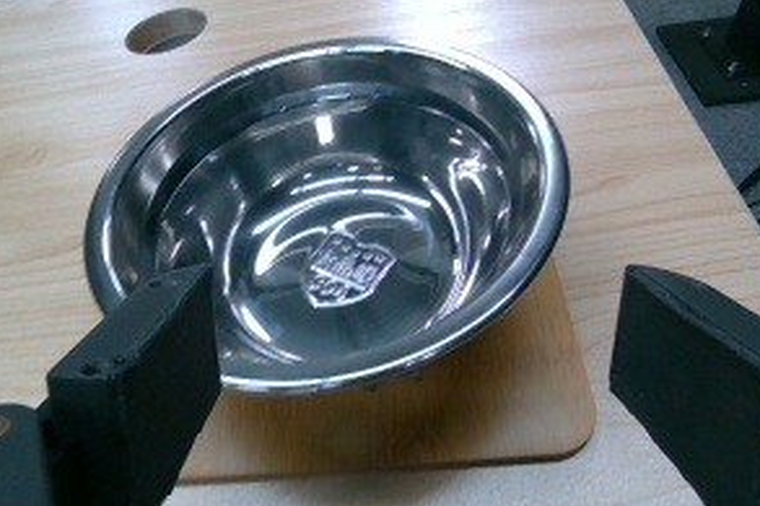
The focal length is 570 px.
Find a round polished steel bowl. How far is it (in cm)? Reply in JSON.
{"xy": [348, 175], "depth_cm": 20.6}
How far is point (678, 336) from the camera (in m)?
0.080
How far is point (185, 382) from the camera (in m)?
0.084
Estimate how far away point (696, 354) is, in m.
0.077
